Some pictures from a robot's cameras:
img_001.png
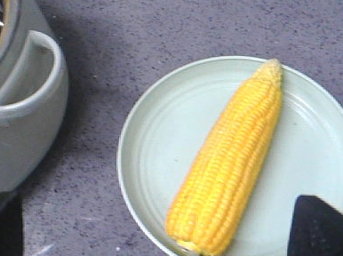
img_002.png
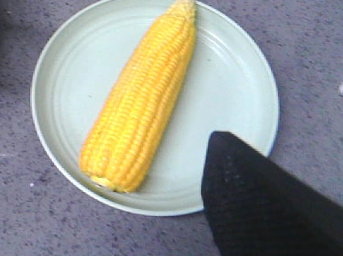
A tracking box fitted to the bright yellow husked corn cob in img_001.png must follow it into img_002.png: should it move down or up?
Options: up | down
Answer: up
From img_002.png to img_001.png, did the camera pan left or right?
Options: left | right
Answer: left
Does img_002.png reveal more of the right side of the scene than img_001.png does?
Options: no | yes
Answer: yes
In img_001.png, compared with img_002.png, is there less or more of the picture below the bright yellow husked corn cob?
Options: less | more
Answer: less
